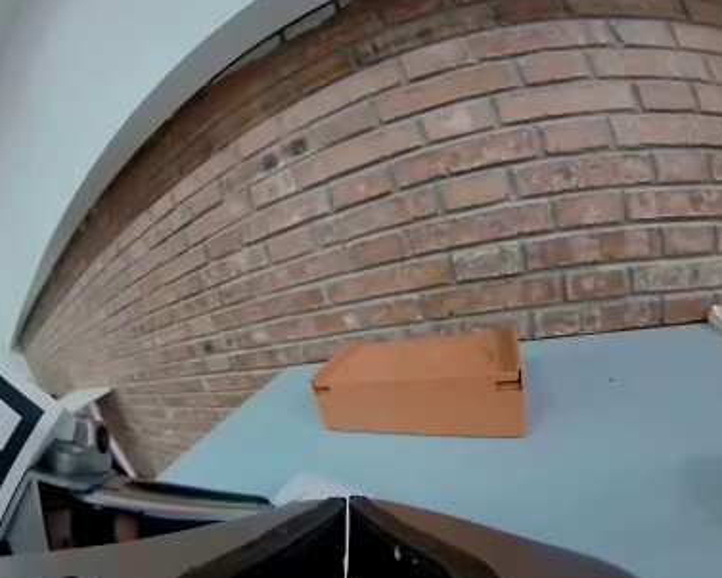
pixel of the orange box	x=424, y=383
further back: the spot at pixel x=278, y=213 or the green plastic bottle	can't see any green plastic bottle
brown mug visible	no
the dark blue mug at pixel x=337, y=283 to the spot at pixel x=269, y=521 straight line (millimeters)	not visible
